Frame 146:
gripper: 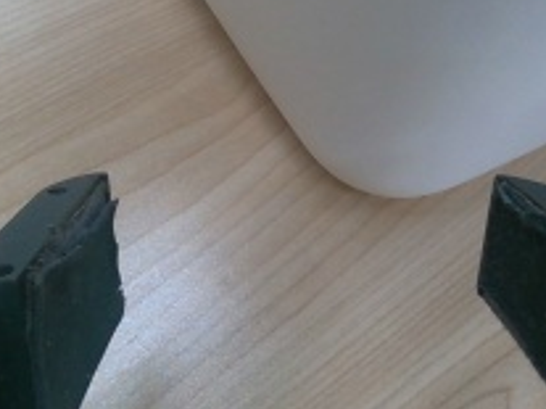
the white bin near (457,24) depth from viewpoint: 0.114 metres
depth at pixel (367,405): 0.153 metres
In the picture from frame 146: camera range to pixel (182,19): 0.206 metres
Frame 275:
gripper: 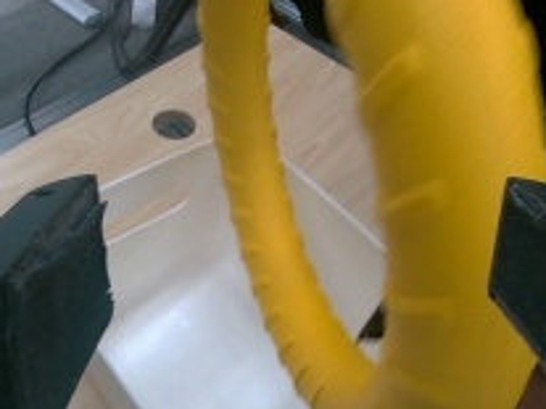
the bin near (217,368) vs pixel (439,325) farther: The bin near (217,368)
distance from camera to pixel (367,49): 0.149 metres
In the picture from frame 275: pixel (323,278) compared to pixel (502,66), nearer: Pixel (502,66)
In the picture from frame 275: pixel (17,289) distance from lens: 0.071 metres
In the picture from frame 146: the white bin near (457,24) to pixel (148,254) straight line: 0.099 metres
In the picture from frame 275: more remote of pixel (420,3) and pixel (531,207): Pixel (420,3)
